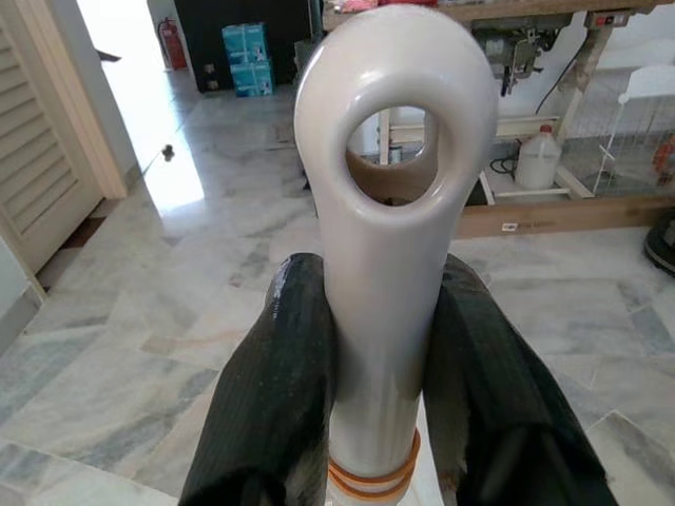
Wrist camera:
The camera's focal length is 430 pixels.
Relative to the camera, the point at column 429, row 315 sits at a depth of 80mm.
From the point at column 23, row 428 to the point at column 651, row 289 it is 1651mm.
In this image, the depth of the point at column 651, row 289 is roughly 1215mm.
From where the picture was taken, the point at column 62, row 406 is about 1010mm away.
